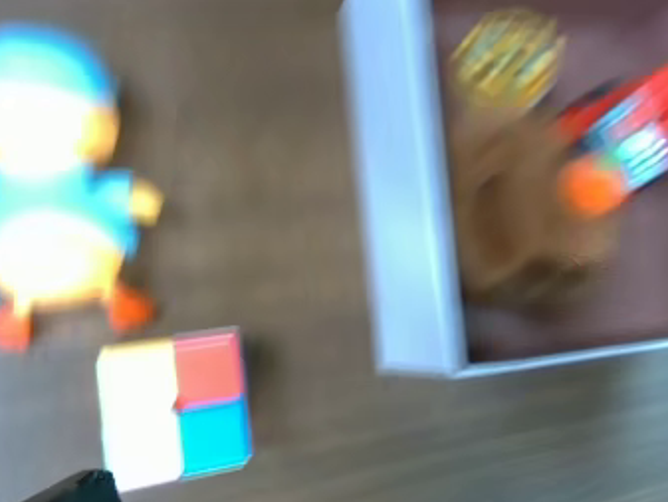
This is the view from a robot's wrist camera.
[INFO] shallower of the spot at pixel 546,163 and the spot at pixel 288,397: The spot at pixel 546,163.
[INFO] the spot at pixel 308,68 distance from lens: 13 inches.
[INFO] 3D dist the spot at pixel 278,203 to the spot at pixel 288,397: 4 inches.
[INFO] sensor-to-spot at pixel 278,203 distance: 13 inches.
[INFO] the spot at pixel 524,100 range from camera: 14 inches.
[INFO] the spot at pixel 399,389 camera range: 13 inches.
